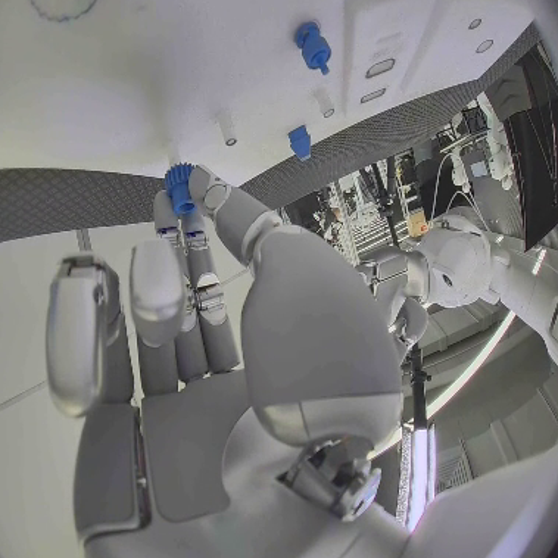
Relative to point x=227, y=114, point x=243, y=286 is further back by 1046 millimetres.
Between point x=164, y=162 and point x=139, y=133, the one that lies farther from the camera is point x=164, y=162.
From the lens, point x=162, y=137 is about 95 millimetres away.
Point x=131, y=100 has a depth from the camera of 59 millimetres.
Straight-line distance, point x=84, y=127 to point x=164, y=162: 70 millimetres.
